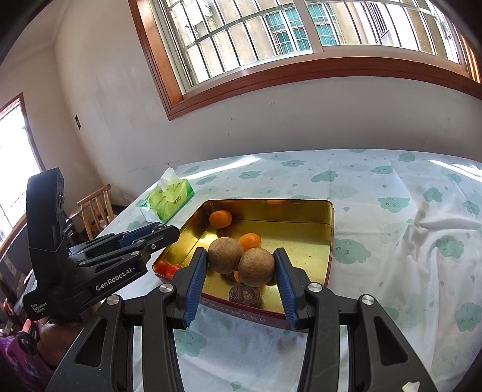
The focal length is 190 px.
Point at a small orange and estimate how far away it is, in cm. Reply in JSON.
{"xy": [220, 219], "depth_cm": 33.2}
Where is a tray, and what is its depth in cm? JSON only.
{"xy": [295, 225], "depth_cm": 29.9}
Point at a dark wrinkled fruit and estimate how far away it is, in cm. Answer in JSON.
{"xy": [243, 294], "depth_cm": 19.9}
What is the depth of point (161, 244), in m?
0.176
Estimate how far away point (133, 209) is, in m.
0.590
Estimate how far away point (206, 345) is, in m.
0.176
